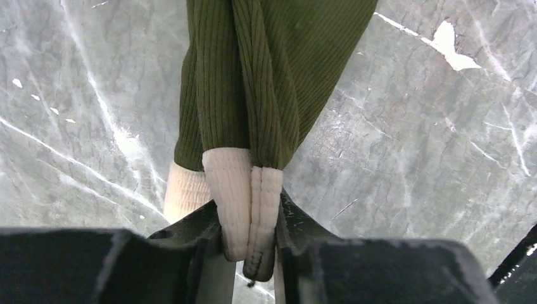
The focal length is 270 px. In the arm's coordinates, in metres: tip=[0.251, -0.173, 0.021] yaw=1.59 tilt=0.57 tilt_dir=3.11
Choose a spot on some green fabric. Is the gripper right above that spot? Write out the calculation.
Green fabric: pixel (273, 47)
Spot straight below the gripper: (256, 185)
Error right in the image ≈ 0.007 m
Error up in the image ≈ 0.070 m
Image right, in the arm's axes = (cos(yaw), sin(yaw)) = (cos(1.59), sin(1.59)) = (-0.019, 1.000)
Image up, in the arm's axes = (-sin(yaw), cos(yaw)) = (-1.000, -0.019)
Move = error right · image right + error up · image up = 0.007 · (-0.019, 1.000) + 0.070 · (-1.000, -0.019) = (-0.070, 0.006) m
New position = tip + move = (0.251, -0.173) + (-0.070, 0.006) = (0.181, -0.167) m
Distance to move = √((-0.070)² + 0.006²) = 0.070 m
Lined up (within 0.02 m)? 0.070 ≥ 0.02, so no
